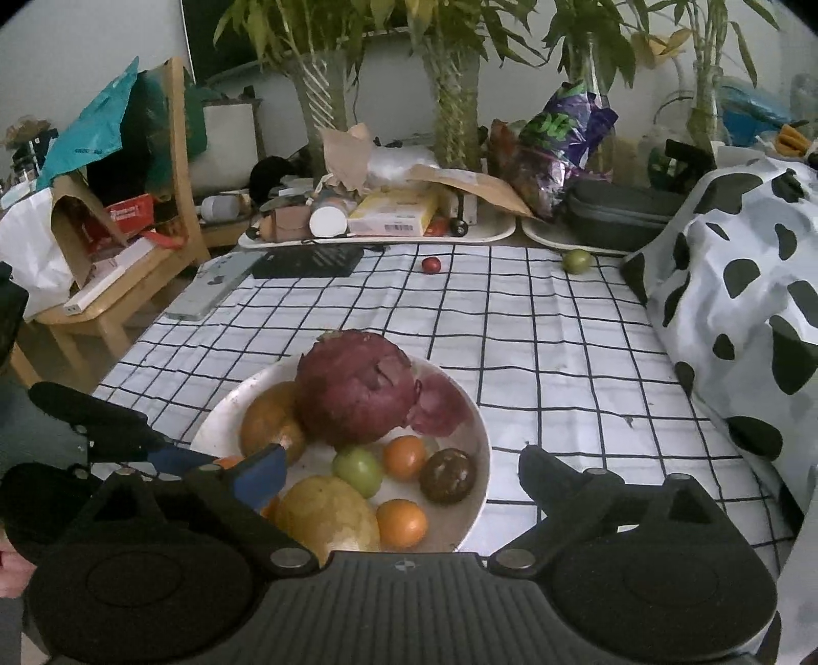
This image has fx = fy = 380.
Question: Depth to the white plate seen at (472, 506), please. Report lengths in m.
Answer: Looks like 0.194 m.

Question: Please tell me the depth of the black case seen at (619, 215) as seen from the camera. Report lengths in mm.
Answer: It's roughly 383 mm from the lens.

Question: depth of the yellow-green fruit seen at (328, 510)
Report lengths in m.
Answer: About 0.171 m from the camera.

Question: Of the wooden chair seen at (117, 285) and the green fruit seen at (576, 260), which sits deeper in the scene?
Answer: That's the wooden chair.

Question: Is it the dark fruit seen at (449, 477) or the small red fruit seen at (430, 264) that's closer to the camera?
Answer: It's the dark fruit.

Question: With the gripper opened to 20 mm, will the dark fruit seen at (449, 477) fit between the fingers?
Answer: No

